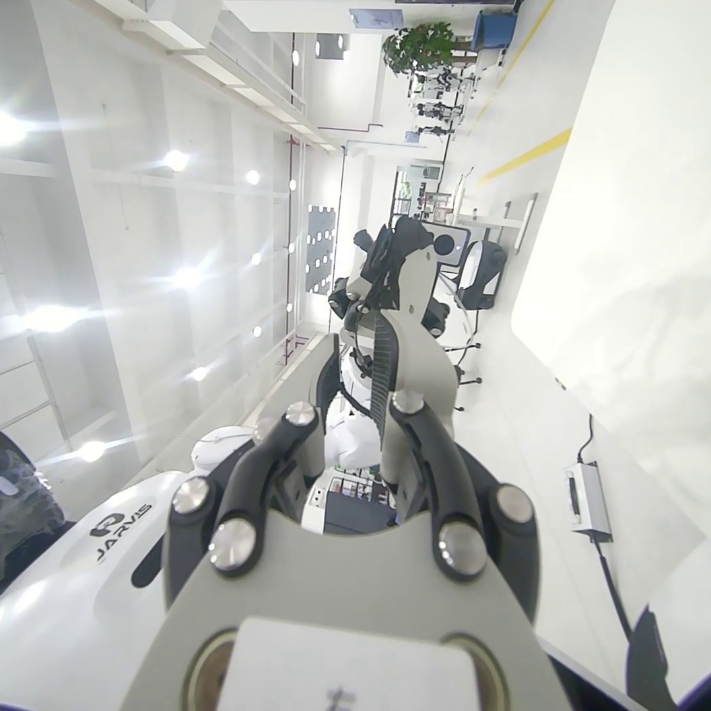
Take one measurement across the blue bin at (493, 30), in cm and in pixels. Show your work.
Real span ≈ 46.1 cm
Opposite edges: (474, 30), (513, 34)
Span in pixels = √((513 − 474)² + (34 − 30)²) = 39 px
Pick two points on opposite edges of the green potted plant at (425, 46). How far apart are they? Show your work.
Real span ≈ 101.4 cm
Opposite edges: (383, 54), (455, 41)
Span in pixels = √((455 − 383)² + (54 − 41)²) = 73 px
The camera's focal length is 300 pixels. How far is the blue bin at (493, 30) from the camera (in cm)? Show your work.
Depth = focal length × real span / span in pixels = 300 × 46.1 / 39 = 354.6 cm
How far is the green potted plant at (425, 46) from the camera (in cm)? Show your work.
Depth = focal length × real span / span in pixels = 300 × 101.4 / 73 = 416.7 cm
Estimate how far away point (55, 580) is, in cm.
32.6
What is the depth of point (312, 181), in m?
7.711
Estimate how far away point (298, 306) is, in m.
8.412
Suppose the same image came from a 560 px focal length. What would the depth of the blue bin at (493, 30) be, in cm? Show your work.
Depth = focal length × real span / span in pixels = 560 × 46.1 / 39 = 661.9 cm
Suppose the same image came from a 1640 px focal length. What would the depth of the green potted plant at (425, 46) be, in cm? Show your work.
Depth = focal length × real span / span in pixels = 1640 × 101.4 / 73 = 2278.0 cm
